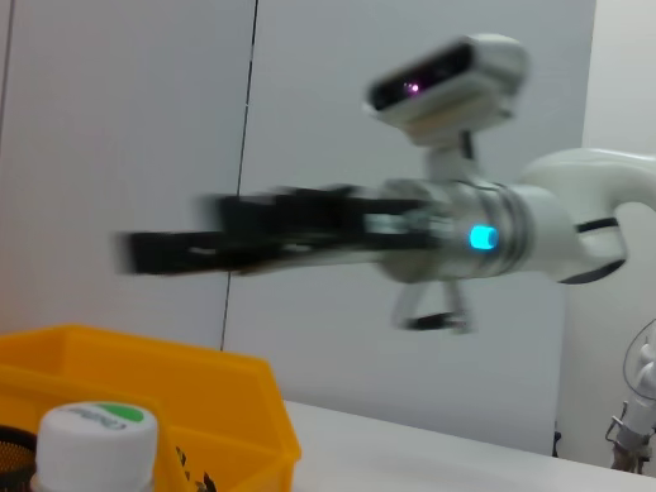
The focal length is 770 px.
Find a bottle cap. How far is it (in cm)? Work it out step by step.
Position in the image: (95, 431)
Opposite edges: (37, 446), (156, 446)
Span in pixels = 156 - 37 = 119 px
Actual span ≈ 3.1 cm
Distance from the camera = focal length * actual span / span in pixels = 770 * 3.1 / 119 = 20.1 cm
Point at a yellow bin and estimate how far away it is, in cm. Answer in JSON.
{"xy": [122, 372], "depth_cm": 60.9}
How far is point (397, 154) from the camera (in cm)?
91.4
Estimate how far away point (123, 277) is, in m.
0.75
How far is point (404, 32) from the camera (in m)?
0.91
